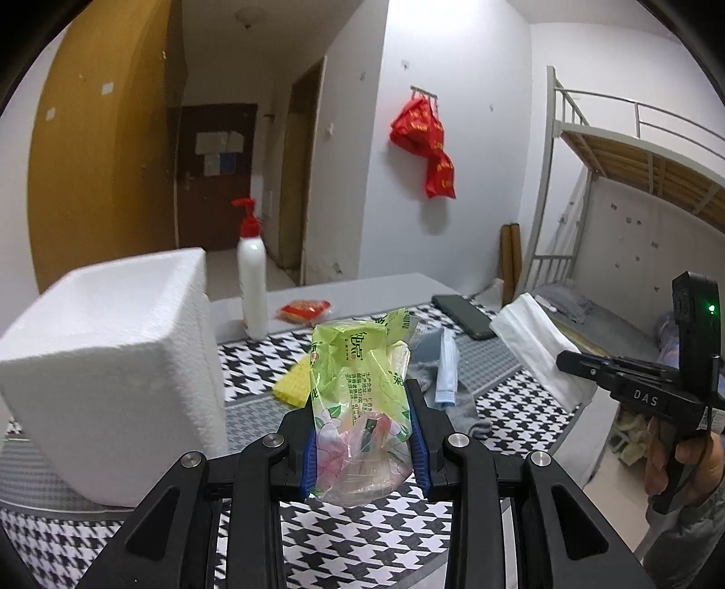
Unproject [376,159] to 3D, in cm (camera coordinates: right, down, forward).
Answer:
(6.0, -80.0, 127.4)

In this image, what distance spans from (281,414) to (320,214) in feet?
5.873

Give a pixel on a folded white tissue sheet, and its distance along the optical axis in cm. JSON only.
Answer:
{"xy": [530, 340], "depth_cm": 22.1}

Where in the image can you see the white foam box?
[113, 362]

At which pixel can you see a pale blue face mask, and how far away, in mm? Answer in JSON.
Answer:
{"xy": [447, 371], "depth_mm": 279}

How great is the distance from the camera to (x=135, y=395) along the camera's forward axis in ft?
0.335

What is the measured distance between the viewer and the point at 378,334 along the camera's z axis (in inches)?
4.49

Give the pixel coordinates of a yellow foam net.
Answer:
(292,385)

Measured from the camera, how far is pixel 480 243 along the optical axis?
78.36 inches

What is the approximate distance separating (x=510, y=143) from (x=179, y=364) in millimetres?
2472

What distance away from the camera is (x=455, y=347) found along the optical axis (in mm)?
305

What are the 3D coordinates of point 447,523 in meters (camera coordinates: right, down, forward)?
(0.068, 0.172, 0.176)

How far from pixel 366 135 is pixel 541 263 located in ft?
3.980

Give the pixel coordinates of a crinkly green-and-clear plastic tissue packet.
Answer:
[360, 403]

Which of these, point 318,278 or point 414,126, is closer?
point 414,126

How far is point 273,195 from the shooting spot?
9.290 feet

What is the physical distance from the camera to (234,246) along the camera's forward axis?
3.492 m

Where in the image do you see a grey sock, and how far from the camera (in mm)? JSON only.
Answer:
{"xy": [466, 410], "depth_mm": 293}

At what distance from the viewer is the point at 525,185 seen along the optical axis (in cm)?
198.7

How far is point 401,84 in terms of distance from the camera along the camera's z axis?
1109 mm

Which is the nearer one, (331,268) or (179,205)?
(331,268)

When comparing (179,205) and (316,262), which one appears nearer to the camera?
(316,262)

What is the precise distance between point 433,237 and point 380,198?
0.496 meters
